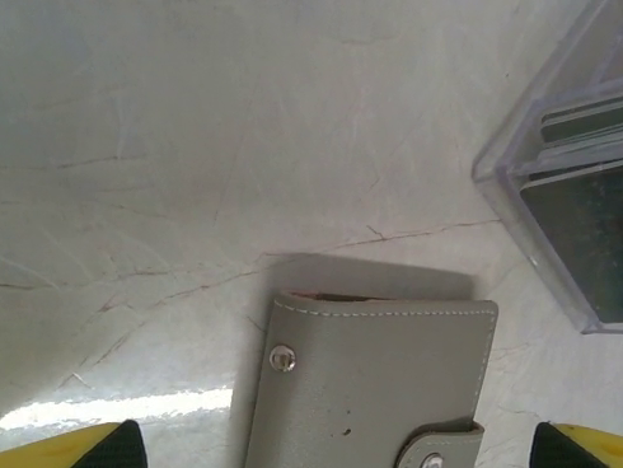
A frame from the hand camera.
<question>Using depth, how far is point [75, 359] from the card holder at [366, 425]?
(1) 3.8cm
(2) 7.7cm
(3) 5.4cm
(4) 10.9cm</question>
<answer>(2)</answer>
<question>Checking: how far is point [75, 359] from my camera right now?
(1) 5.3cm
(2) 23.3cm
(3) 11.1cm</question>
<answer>(3)</answer>
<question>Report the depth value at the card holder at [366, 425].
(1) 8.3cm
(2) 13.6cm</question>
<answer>(2)</answer>
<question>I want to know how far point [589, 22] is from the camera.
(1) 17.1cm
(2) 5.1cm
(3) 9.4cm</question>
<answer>(1)</answer>
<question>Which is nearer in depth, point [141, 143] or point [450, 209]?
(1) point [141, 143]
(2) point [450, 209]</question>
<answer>(1)</answer>
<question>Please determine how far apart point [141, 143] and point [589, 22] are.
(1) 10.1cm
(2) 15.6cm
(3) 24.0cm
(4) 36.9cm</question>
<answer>(2)</answer>
